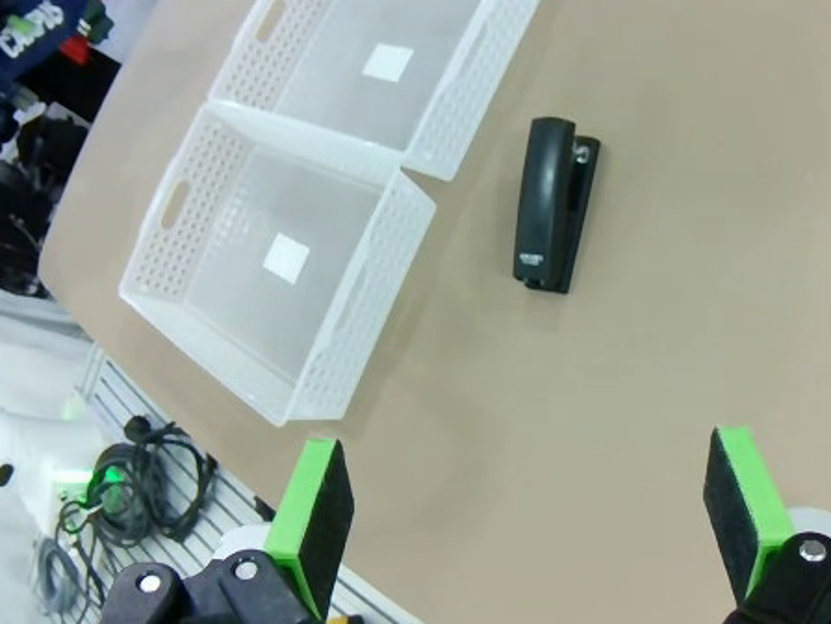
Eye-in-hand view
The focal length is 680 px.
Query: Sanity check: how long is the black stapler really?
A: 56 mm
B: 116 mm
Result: B
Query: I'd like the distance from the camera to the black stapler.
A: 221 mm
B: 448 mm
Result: B
